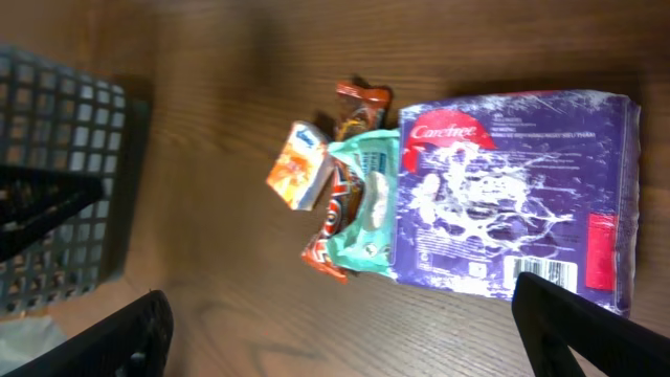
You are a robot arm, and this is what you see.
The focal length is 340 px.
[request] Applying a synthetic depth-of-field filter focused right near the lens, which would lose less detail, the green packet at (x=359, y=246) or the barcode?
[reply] The barcode.
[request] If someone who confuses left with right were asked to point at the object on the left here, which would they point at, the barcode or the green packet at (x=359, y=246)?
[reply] The barcode.
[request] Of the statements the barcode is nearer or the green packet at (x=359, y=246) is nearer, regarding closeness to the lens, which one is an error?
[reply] The green packet is nearer.
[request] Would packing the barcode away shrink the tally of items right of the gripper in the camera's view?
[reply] Yes.
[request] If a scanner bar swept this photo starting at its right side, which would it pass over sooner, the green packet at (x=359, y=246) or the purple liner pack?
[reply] The purple liner pack.
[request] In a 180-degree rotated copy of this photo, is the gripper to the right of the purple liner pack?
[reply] Yes.
